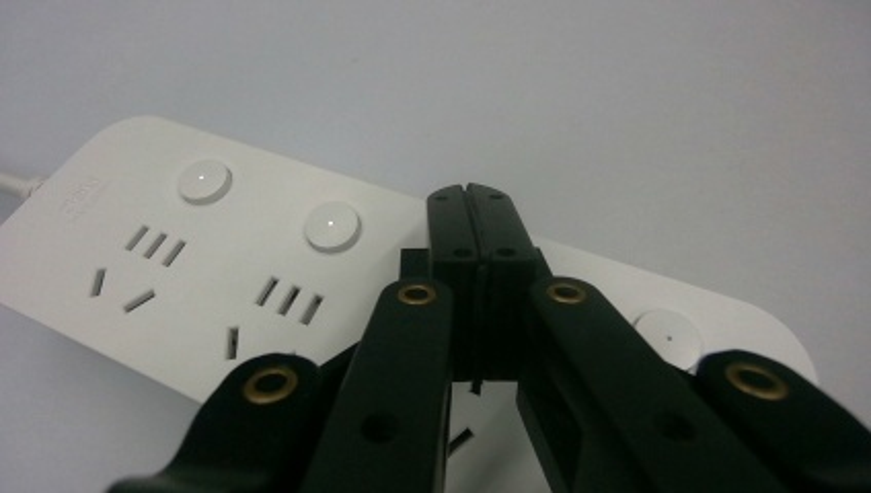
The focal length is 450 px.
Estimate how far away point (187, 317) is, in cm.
10.9
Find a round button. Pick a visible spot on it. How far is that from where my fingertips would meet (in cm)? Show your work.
Where the fingertips would meet: pixel (455, 227), depth ≈ 10.8 cm
Round button: pixel (333, 220), depth ≈ 11.9 cm
Forward = object depth − fingertip depth = 11.9 − 10.8 = 1.1 cm
Right of the fingertips ≈ -3.2 cm
Down from the fingertips ≈ -0.2 cm
Distance = √(forward² + right² + down²) = √(1.1² + (-3.2)² + (-0.2)²) = 3.4 cm
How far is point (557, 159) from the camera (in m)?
0.166
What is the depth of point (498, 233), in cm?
9.0
